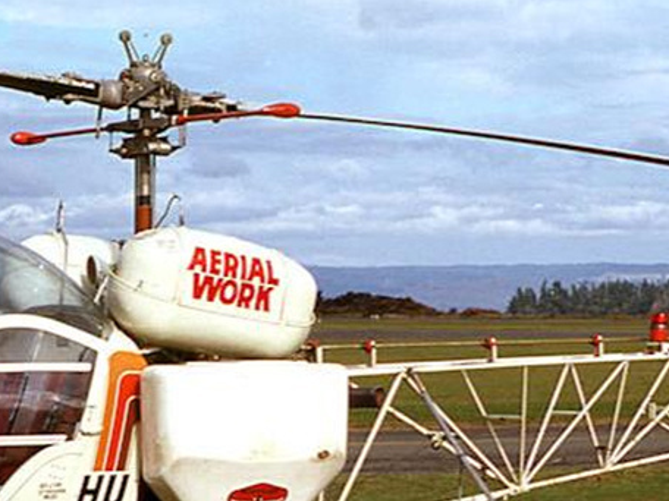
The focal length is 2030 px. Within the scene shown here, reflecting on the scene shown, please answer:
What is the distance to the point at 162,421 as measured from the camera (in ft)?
42.6

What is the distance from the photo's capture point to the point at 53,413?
12688 millimetres

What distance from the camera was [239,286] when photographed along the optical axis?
1357 centimetres

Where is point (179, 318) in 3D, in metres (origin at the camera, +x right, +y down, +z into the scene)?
(-1.00, 0.45, 13.27)

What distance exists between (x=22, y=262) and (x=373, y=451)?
82.2 feet

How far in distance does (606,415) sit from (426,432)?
33.1m

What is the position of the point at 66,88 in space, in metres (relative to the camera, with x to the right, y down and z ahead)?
(-1.65, -1.00, 12.68)

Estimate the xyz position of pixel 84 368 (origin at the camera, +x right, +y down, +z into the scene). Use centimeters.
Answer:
(-157, 74, 1285)

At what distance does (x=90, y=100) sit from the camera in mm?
12918

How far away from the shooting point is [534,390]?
61079 millimetres

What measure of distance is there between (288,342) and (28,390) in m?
2.08

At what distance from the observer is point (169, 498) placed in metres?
13.2

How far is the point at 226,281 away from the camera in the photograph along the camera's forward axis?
13496 millimetres

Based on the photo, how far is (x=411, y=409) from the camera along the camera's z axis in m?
52.9

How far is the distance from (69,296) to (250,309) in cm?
123

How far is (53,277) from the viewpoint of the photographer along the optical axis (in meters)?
13.2

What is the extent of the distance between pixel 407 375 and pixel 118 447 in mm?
2670
